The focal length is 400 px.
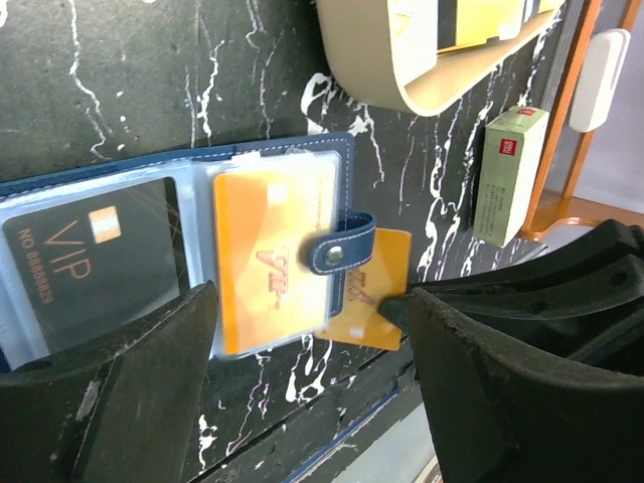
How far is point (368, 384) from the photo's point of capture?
350 millimetres

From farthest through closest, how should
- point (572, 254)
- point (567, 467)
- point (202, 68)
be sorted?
point (572, 254) → point (202, 68) → point (567, 467)

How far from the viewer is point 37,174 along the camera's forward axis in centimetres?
11.7

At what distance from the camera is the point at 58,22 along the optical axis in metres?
0.108

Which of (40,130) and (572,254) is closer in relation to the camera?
(40,130)

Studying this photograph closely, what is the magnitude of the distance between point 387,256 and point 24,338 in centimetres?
15.7

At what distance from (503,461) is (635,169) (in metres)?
0.647

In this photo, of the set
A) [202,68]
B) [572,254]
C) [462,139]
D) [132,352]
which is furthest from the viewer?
[462,139]

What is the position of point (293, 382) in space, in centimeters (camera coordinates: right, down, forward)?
(-1.4, 9.1, 25.9)

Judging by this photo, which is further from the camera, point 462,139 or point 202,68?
point 462,139

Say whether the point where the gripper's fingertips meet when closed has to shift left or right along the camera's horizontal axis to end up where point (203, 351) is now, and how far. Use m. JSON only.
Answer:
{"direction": "left", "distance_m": 0.036}

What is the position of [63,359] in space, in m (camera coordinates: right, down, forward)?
(-0.051, 0.023, 0.079)

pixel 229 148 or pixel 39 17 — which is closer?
pixel 39 17

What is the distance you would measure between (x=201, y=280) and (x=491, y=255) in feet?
1.340

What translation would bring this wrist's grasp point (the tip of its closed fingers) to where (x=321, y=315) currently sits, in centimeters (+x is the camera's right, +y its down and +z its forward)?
(0.5, 1.8, 5.9)

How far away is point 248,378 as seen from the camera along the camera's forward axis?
0.223 meters

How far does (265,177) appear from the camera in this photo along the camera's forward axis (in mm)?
158

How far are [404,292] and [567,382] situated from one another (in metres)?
0.155

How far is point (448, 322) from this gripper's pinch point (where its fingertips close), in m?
0.057

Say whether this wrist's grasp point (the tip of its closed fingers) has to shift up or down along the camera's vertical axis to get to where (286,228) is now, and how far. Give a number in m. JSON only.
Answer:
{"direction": "up", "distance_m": 0.026}

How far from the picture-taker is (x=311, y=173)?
16.7 centimetres

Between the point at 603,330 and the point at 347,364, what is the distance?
0.597 feet

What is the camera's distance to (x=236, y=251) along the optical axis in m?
0.164

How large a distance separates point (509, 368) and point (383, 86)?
0.404ft

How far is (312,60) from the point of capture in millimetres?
176

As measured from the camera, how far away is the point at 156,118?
0.136 metres

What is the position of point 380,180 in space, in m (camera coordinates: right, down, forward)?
(0.042, -0.040, 0.248)
